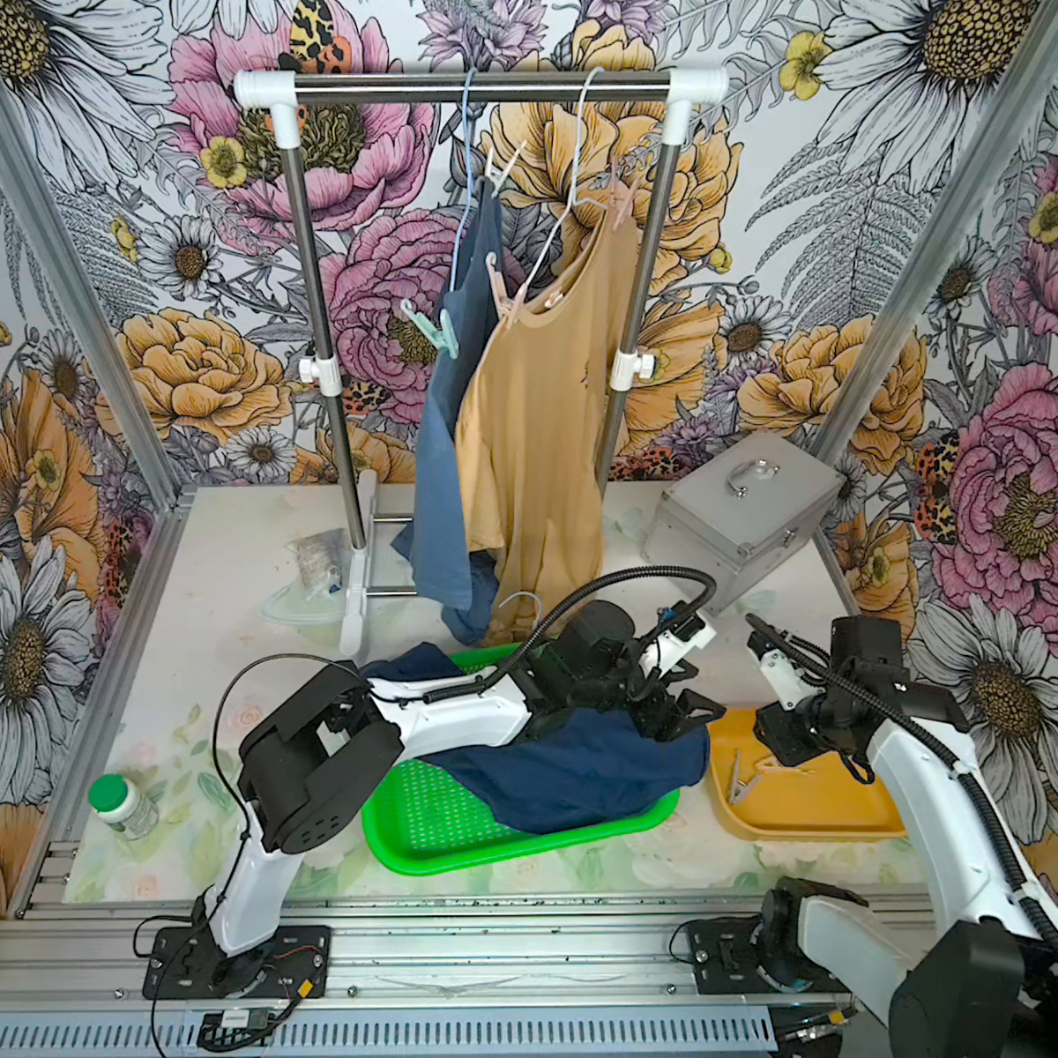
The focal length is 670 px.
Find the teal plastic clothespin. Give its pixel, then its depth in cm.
(443, 336), 63.0 cm
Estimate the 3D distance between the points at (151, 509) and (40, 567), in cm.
34.6
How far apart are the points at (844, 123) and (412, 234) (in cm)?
55.5
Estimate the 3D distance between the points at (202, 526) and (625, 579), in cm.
85.7
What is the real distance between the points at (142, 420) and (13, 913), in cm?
72.9
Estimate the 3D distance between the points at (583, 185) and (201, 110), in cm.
48.3
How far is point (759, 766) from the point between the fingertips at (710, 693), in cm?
18.6
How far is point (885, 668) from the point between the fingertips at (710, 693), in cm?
19.5
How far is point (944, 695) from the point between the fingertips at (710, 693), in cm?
25.1
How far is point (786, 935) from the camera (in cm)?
67.0
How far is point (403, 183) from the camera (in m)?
0.875
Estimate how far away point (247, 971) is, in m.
0.650
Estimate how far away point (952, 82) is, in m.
0.791
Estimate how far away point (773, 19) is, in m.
0.747
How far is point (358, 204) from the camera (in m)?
0.893
